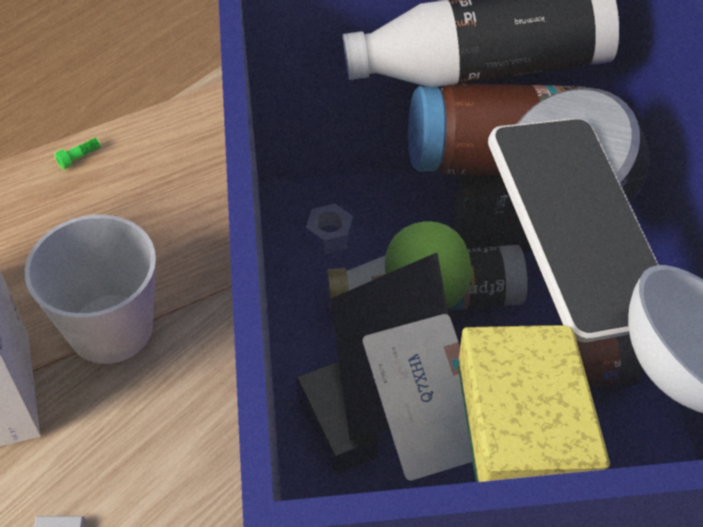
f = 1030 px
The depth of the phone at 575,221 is 57.9 centimeters.
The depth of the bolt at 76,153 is 82.7 centimeters.
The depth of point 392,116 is 78.0 centimeters.
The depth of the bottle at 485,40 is 65.8 centimeters.
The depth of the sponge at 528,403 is 50.3 centimeters.
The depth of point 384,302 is 64.5 centimeters.
